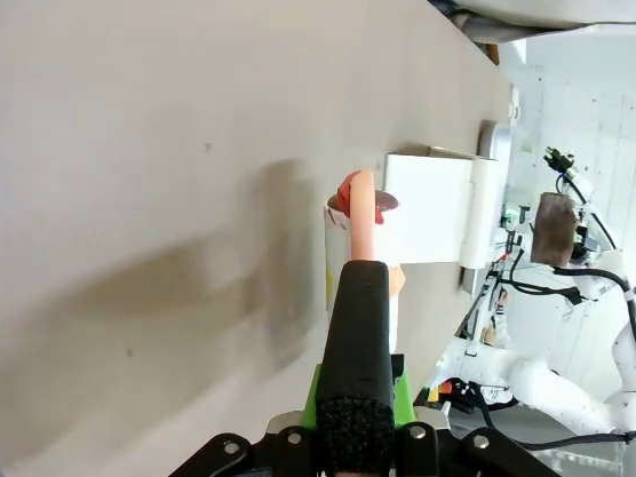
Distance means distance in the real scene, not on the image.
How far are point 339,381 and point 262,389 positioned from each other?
0.170 metres

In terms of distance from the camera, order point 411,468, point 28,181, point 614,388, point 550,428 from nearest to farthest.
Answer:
1. point 411,468
2. point 28,181
3. point 614,388
4. point 550,428

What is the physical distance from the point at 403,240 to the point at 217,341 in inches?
8.57

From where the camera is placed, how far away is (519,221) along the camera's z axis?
2.730 m

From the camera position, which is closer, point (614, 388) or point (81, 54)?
point (81, 54)

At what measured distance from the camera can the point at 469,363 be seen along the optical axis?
104.6cm

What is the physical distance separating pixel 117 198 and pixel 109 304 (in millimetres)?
43

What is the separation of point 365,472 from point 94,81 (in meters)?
0.150

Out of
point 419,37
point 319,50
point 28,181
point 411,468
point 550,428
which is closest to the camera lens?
point 411,468

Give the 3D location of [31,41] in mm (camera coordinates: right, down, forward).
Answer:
(-92, -64, 100)

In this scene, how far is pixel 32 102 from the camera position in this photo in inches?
4.24

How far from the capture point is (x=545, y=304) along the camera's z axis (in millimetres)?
3249

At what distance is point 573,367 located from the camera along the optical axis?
10.435 feet

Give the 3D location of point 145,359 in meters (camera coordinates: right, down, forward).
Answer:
(-0.078, 0.054, 0.172)

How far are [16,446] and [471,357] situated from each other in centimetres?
110.5

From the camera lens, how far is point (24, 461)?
0.119m

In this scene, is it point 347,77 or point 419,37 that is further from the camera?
point 419,37

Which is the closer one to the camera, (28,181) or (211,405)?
(28,181)

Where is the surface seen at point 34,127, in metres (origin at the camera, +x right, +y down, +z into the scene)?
(-0.093, -0.037, 0.111)

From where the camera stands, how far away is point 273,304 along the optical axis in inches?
9.90

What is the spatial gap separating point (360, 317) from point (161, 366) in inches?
4.15

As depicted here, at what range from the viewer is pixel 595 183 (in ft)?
9.730

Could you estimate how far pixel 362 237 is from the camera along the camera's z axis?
0.602ft
